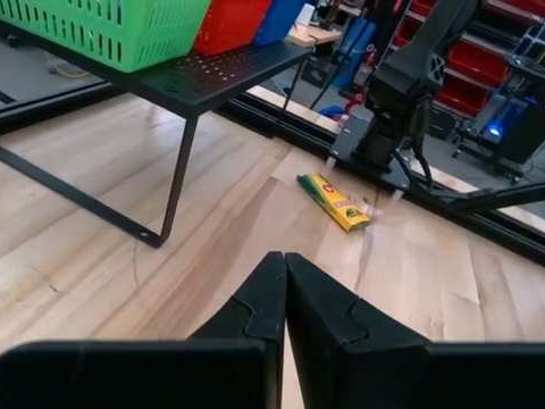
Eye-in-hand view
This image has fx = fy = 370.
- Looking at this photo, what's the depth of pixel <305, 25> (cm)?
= 185.2
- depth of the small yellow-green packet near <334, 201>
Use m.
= 0.454
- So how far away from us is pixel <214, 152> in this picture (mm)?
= 476
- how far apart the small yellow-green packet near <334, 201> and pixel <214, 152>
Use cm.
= 16.5
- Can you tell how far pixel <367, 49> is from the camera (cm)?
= 355.2
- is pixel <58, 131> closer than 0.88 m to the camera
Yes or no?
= Yes.
